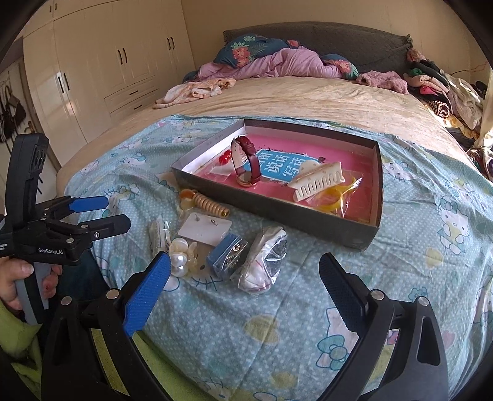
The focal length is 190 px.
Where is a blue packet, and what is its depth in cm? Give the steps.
Position in the image: (226, 256)
Edge pixels: (213, 271), (244, 239)
Size in the image = √((244 - 213)² + (271 - 239)²) = 45 px
Real size ≈ 4.6 cm
Depth = focal length × real size / size in the image = 190 × 4.6 / 45 = 19.4 cm
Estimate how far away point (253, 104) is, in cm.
63.0
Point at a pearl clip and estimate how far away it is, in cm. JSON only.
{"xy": [182, 256], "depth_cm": 18.4}
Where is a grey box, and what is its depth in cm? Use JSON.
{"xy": [277, 213], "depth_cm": 21.2}
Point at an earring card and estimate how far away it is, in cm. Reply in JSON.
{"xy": [205, 230], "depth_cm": 22.8}
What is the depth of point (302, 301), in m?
0.157
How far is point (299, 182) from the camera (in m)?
0.223
